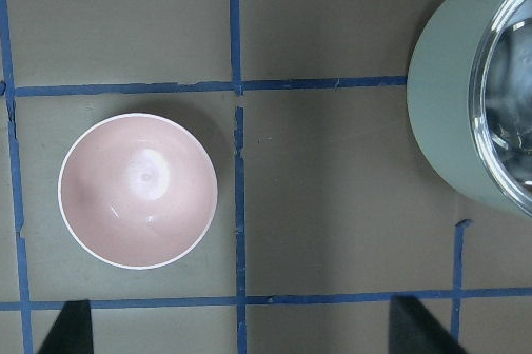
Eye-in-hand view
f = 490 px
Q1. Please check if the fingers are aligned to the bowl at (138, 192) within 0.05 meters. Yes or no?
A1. no

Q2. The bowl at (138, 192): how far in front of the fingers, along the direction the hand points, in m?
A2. 0.358 meters

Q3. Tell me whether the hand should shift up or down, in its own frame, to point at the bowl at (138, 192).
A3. down

